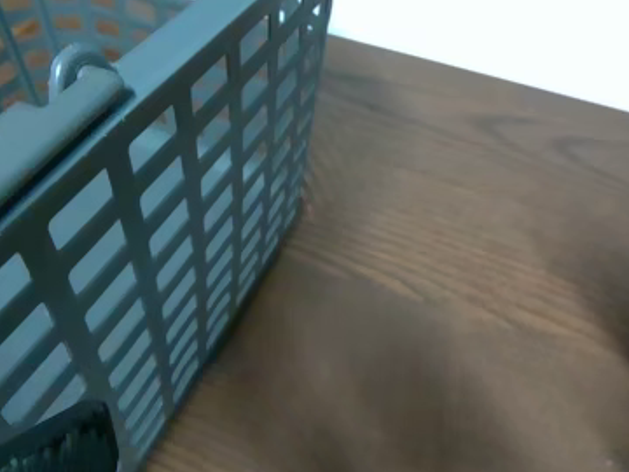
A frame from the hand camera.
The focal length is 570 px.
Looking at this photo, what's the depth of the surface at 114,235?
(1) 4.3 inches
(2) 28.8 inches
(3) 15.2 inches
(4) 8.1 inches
4
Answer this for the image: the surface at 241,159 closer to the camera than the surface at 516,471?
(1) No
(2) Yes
2
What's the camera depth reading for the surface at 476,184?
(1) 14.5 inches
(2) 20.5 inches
2
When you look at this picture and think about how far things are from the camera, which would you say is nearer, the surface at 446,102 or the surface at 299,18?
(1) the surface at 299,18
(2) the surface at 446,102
1
